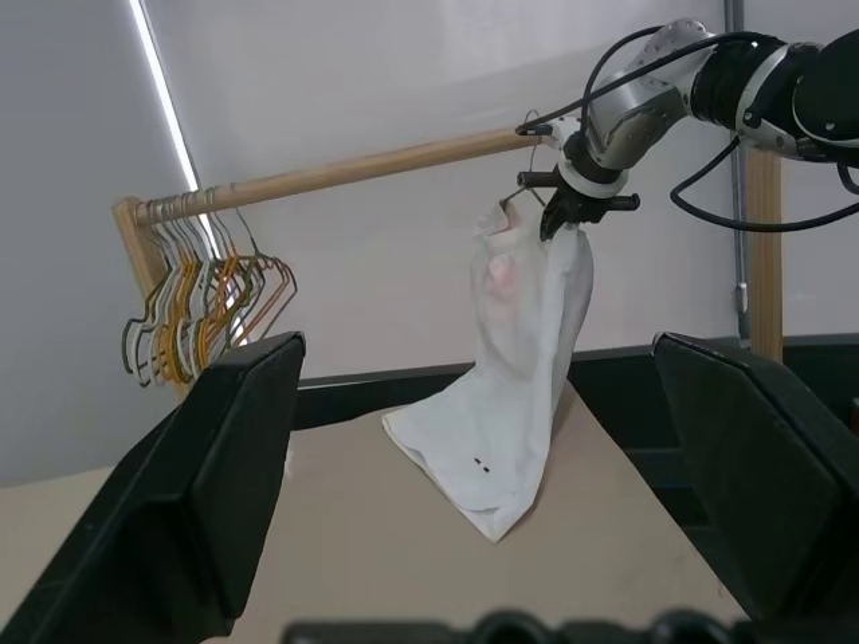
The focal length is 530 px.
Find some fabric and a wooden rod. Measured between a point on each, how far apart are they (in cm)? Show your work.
Fabric: pixel (478, 436), depth ≈ 59.2 cm
Wooden rod: pixel (222, 197), depth ≈ 64.8 cm
Offset across the image ≈ 41.9 cm
Depth offset = 64.8 - 59.2 = 5.6 cm
Total distance = √(offset across the image² + depth offset²) = √(41.9² + 5.6²) = 42.3 cm
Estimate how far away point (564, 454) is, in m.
0.52
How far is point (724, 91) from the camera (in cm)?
35.2
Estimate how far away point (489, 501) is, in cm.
47.6
